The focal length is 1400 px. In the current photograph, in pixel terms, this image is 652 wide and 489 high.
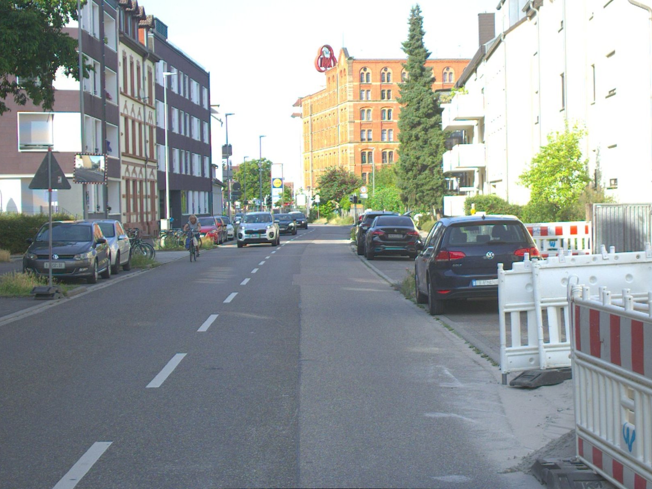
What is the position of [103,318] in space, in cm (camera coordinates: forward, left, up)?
(2118, 338, -111)

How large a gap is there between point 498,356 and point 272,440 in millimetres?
5710

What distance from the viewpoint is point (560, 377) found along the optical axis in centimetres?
1194

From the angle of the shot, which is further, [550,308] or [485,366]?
[485,366]

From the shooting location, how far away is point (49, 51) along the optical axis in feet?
157

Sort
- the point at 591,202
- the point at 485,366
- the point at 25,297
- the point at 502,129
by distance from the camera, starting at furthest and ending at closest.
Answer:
the point at 502,129 > the point at 591,202 > the point at 25,297 > the point at 485,366

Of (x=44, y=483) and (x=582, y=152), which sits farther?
(x=582, y=152)

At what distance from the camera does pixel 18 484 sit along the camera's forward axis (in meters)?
8.08

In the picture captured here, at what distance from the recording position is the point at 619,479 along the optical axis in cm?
726

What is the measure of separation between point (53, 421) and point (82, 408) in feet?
1.85

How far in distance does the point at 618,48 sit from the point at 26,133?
99.8 ft

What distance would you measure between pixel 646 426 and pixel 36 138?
193 ft

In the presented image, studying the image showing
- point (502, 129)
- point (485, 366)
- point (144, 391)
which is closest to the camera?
point (144, 391)

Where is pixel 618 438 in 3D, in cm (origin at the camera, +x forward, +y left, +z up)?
(728, -152, -100)

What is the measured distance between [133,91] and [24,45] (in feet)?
107

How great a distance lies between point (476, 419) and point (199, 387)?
2902 millimetres

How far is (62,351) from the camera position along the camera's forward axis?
16.0 metres

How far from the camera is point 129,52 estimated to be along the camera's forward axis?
76.1m

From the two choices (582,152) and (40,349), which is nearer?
(40,349)

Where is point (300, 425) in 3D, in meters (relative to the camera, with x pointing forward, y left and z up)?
(10.16, 0.19, -1.31)

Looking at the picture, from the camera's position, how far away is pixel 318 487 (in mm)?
7900

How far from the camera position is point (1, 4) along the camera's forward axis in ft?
150

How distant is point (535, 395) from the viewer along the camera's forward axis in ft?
39.0
